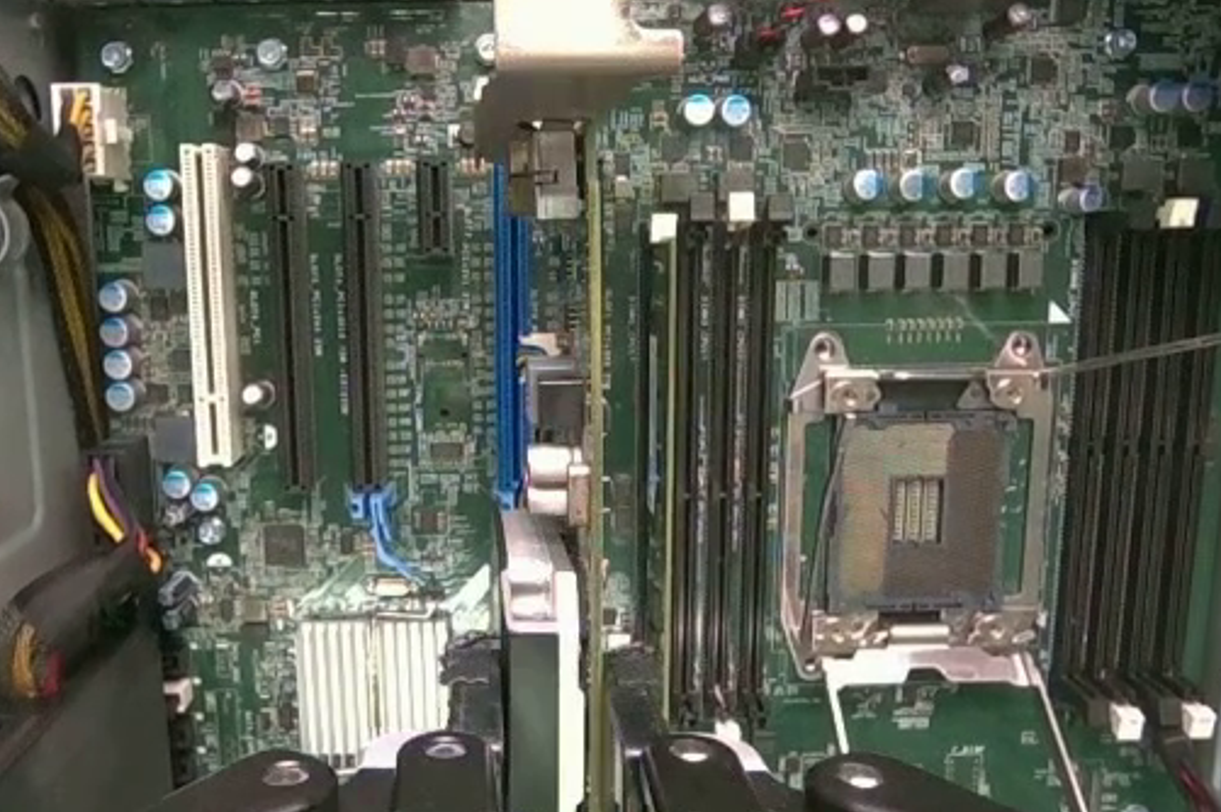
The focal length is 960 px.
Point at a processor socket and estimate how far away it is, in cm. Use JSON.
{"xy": [920, 511], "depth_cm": 27.5}
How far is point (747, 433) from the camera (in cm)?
27.0
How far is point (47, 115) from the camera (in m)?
0.251
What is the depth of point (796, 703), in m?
0.284
